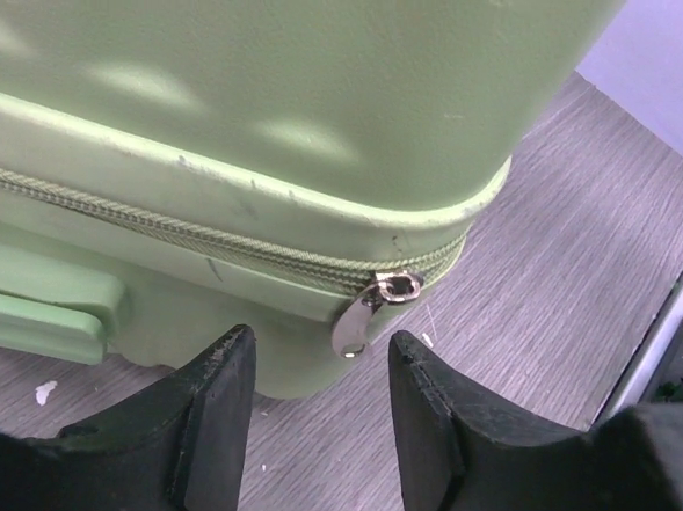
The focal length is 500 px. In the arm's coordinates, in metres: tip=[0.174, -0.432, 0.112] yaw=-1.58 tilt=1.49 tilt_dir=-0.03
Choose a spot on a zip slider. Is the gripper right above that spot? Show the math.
Zip slider: at (396, 286)
Going straight down, the gripper lands at: (320, 341)
Error right in the image ≈ 0.008 m
Error up in the image ≈ -0.003 m
Image right, in the arm's axes = (cos(yaw), sin(yaw)) = (cos(-1.58), sin(-1.58)) = (-0.009, -1.000)
Image up, in the arm's axes = (-sin(yaw), cos(yaw)) = (1.000, -0.009)
Move = error right × image right + error up × image up = 0.008 × (-0.009, -1.000) + (-0.003) × (1.000, -0.009) = (-0.003, -0.008) m
Goal = tip + move = (0.174, -0.432) + (-0.003, -0.008) = (0.171, -0.440) m
Distance to move = √((-0.003)² + (-0.008)²) = 0.009 m
Lined up (within 0.02 m)? 0.009 < 0.02, so yes
